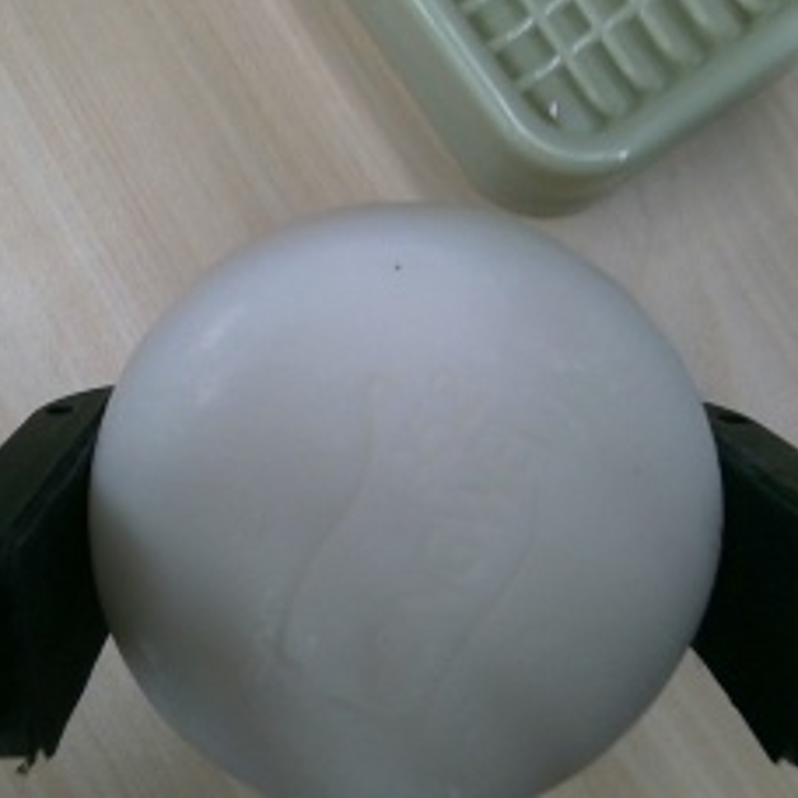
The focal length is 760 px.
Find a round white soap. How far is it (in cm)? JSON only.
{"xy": [407, 477], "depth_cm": 6.7}
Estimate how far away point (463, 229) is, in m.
0.07
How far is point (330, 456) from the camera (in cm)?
6.8
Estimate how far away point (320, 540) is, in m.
0.07
